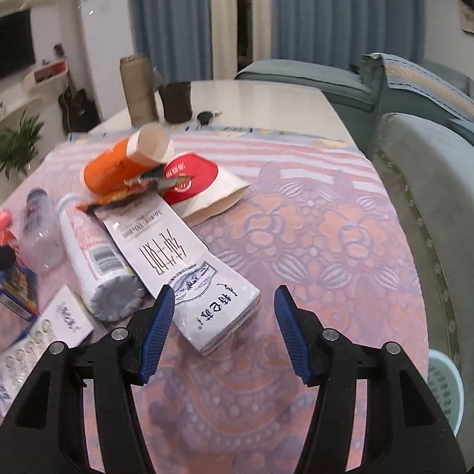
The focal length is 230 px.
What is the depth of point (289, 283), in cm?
17.9
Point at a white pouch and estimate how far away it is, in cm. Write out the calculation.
Location: (183, 269)
Edge pixels: (146, 288), (201, 240)
Size in pixels = sqrt((201 - 146)^2 + (288 - 240)^2) = 73 px
Real size ≈ 5.2 cm
Depth = focal length * real size / size in pixels = 230 * 5.2 / 73 = 16.4 cm
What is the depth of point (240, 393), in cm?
12.4
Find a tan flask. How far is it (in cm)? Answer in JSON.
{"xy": [137, 89], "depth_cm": 39.6}
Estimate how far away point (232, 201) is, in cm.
23.7
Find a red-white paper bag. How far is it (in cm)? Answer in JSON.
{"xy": [201, 182], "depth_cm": 23.0}
